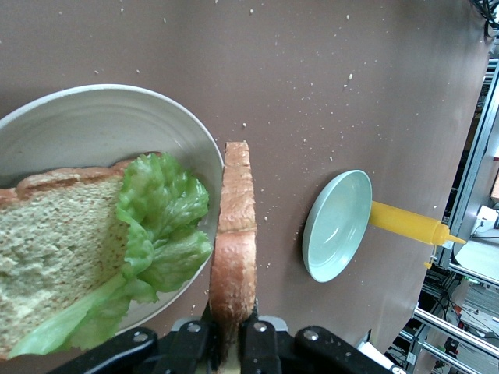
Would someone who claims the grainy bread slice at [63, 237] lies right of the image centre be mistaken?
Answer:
yes
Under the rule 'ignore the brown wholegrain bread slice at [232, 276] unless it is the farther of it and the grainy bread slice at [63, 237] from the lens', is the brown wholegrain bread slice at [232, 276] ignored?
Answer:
yes
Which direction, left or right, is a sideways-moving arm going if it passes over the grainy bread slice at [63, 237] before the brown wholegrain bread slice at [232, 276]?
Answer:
right
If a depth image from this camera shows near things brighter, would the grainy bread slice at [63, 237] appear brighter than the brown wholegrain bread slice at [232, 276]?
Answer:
no
